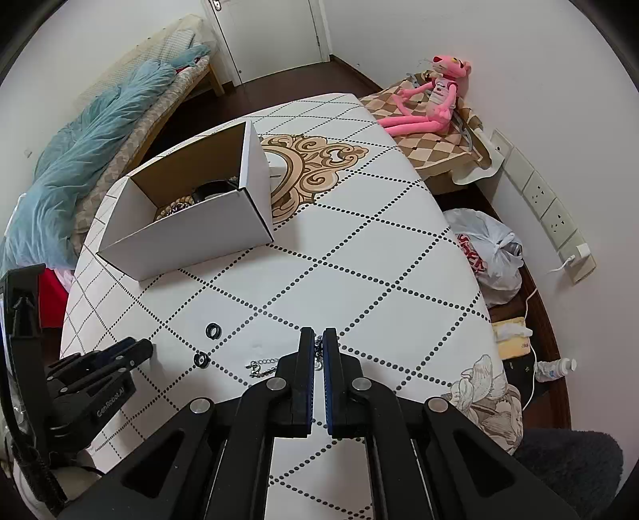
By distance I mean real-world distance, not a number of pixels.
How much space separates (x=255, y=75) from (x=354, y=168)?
7.700 feet

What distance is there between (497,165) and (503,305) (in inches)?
15.14

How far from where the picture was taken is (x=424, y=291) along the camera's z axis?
17.6 cm

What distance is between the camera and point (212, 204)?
0.166 meters

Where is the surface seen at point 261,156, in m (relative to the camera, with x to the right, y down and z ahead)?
(-0.059, -0.120, 0.234)

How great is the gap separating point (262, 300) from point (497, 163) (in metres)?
0.685

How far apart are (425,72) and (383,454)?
98.7cm

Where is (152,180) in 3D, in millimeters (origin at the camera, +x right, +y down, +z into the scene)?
(-210, -116, 247)

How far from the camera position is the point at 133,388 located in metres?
0.122

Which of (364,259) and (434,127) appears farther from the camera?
(434,127)

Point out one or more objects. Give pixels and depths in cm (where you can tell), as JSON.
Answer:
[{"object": "pink plush toy", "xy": [431, 104]}, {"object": "silver chain", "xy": [256, 365]}, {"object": "tied plastic bag", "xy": [487, 252], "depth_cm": 44.5}]

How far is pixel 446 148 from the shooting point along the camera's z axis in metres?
0.551

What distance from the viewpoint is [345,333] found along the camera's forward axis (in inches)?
6.86

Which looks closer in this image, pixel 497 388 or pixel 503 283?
pixel 497 388

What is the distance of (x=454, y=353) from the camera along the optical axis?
0.151 meters

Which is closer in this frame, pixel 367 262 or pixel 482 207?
pixel 367 262

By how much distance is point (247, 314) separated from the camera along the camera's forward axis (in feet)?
0.637

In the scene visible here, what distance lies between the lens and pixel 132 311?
0.715ft
